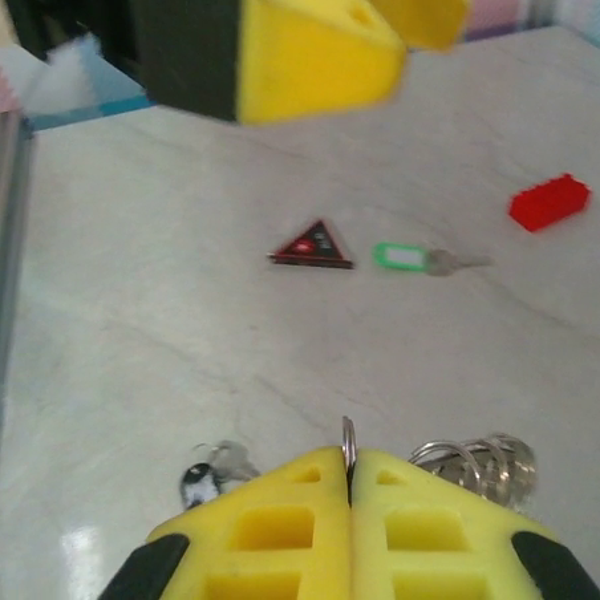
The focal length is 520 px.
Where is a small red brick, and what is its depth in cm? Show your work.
Position in the image: (548, 202)
Edges: (512, 219), (588, 186)
Size in pixels = √((588 − 512)² + (219 − 186)²) = 83 px
Physical size ≈ 6.9 cm
Distance = focal length × physical size ÷ size in pixels = 520 × 6.9 ÷ 83 = 43.2 cm
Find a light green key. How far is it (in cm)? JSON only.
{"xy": [404, 256], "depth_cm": 42.0}
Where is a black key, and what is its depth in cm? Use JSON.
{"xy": [199, 478], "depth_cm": 30.7}
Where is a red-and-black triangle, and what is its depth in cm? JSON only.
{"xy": [313, 246], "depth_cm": 43.2}
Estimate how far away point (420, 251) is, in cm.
42.6
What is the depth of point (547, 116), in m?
0.568
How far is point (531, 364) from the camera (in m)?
0.353
